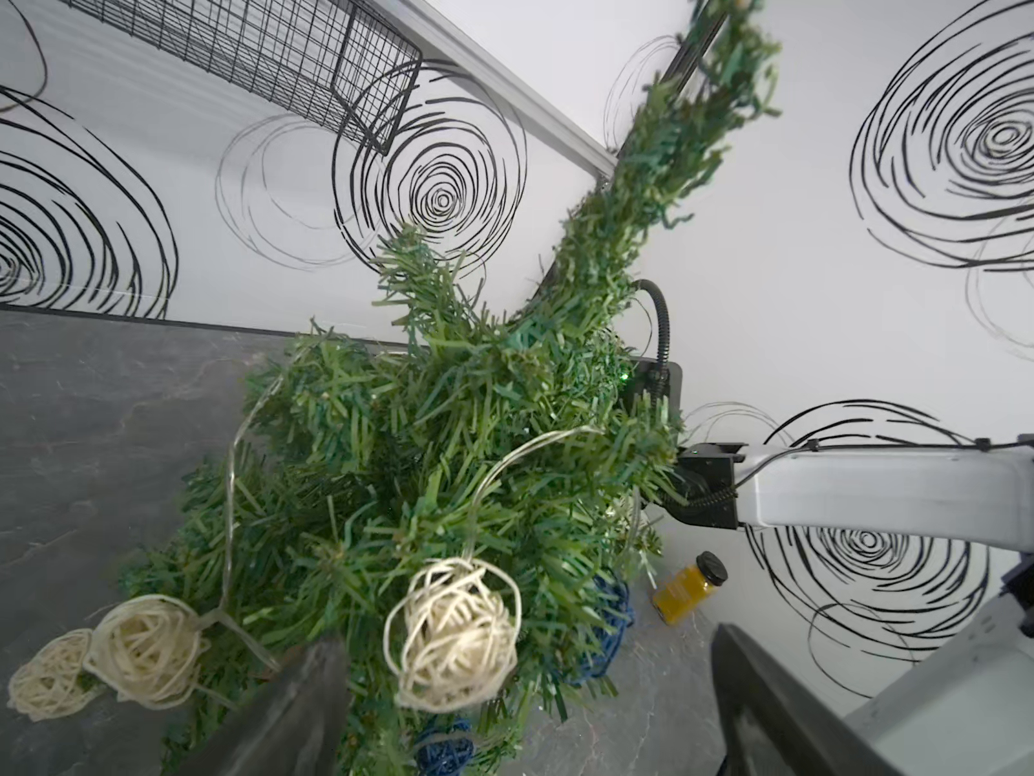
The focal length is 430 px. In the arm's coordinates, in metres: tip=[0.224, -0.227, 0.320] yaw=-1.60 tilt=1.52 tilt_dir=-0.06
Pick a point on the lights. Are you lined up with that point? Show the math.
Lights: at (454, 639)
Where the gripper would land if lowered straight down: (488, 678)
Gap right in the image: about -0.009 m
Gap up in the image: about 0.007 m
Image right, in the arm's axes = (cos(yaw), sin(yaw)) = (cos(-1.60), sin(-1.60)) = (-0.029, -1.000)
Image up, in the arm's axes = (-sin(yaw), cos(yaw)) = (1.000, -0.029)
Move = gap right * image right + gap up * image up = -0.009 * (-0.029, -1.000) + 0.007 * (1.000, -0.029) = (0.007, 0.009) m
Target = tip + move = (0.224, -0.227) + (0.007, 0.009) = (0.231, -0.218) m
Distance to move = sqrt(0.007^2 + 0.009^2) = 0.011 m
Lined up (within 0.02 m)? 0.011 < 0.02, so yes
